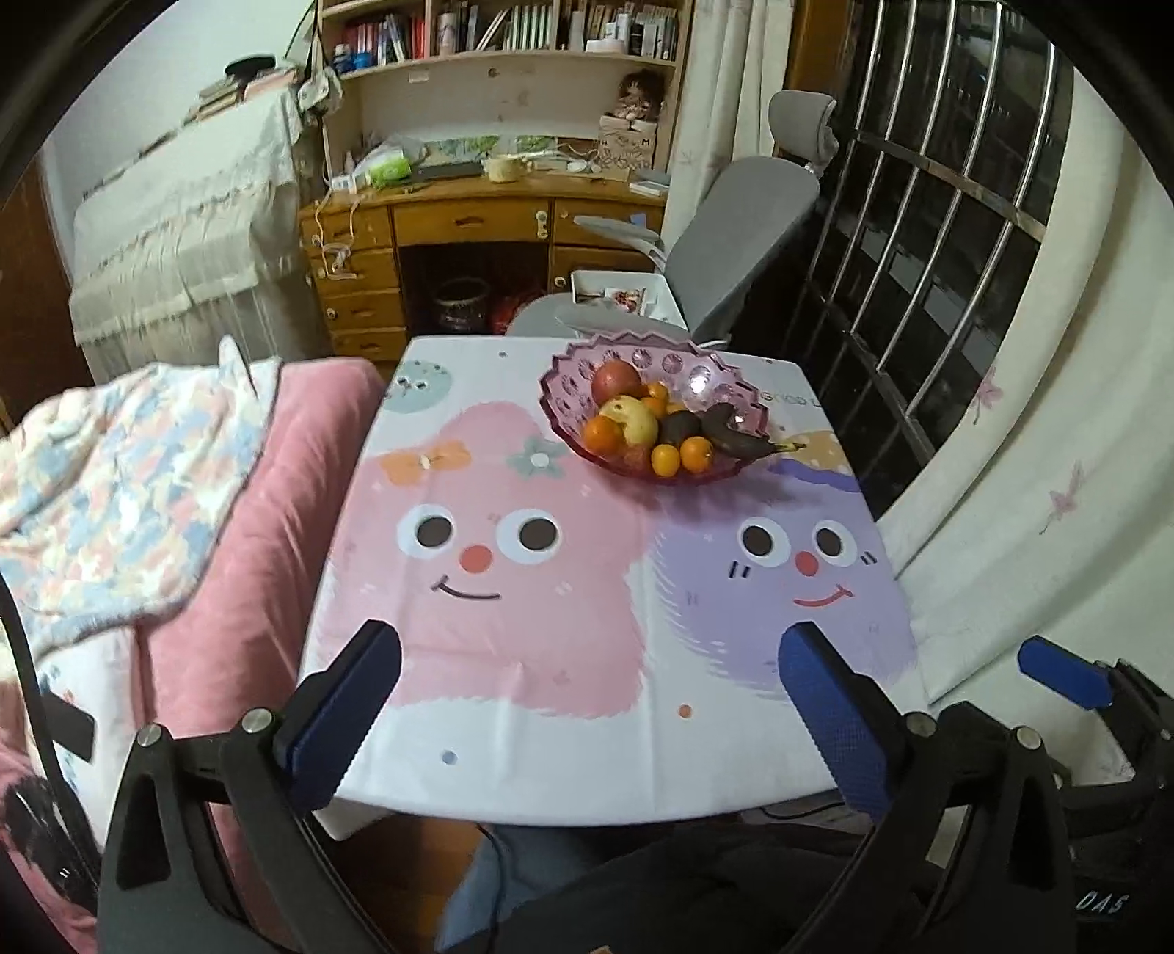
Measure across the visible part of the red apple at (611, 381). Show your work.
Physical size ≈ 6.1 cm
Opposite edges: (592, 387), (639, 374)
Size in pixels = √((639 - 592)² + (387 - 374)²) = 49 px
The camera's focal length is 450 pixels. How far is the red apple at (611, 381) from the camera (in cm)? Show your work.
Depth = focal length × physical size / size in pixels = 450 × 6.1 / 49 = 56.0 cm
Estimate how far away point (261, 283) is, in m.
1.098
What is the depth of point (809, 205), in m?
0.555
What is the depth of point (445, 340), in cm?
68.2
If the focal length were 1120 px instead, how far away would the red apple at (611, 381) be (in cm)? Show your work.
Depth = focal length × physical size / size in pixels = 1120 × 6.1 / 49 = 139.4 cm
